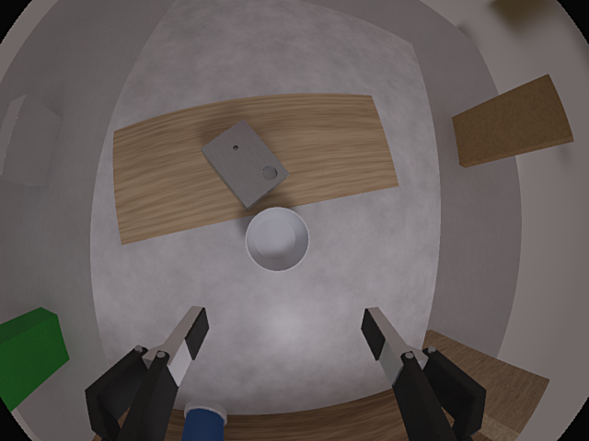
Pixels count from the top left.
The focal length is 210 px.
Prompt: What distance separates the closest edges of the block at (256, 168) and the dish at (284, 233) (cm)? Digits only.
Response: 1.5

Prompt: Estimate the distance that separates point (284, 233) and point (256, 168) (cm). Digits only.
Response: 11.3

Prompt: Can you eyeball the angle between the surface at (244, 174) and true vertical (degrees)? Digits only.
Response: 90

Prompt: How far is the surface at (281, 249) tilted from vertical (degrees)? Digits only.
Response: 90

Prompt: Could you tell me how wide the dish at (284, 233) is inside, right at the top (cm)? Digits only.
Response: 8.9

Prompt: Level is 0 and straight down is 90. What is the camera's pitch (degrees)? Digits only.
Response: 76

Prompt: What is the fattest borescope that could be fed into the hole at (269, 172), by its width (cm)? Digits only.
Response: 2.1

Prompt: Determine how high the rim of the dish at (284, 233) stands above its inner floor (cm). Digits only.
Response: 3.1

